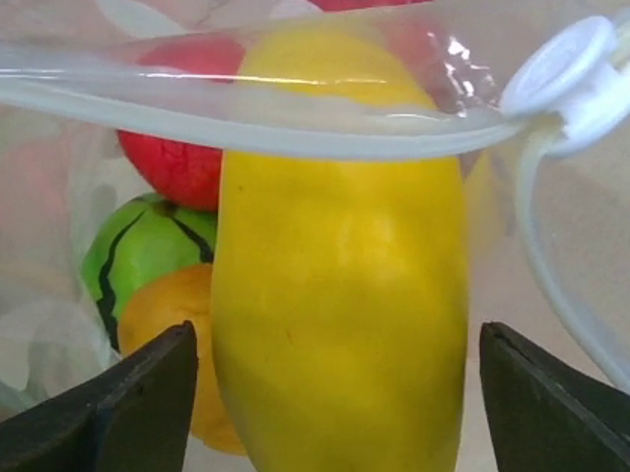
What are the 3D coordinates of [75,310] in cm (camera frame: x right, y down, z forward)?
(-13.0, 4.0, 36.3)

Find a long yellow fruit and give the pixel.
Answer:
(345,310)

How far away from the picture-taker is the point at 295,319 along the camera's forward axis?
0.131 meters

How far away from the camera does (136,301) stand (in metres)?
0.227

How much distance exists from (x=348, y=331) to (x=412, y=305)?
0.014 metres

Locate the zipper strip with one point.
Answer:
(235, 107)

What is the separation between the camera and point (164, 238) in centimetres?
25.8

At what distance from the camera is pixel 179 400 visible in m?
0.128

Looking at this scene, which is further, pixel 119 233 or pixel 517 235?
pixel 517 235

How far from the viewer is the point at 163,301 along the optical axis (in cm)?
21.7

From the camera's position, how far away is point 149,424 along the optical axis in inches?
4.29

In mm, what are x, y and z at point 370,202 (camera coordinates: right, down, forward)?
(11, -6, 124)

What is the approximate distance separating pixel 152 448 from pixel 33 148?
298 mm

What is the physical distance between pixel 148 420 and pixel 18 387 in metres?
0.308

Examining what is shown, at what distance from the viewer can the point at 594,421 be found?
3.30 inches

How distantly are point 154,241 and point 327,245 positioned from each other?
147mm

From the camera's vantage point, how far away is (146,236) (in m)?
0.259

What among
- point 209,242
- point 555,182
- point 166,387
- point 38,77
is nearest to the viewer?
point 38,77
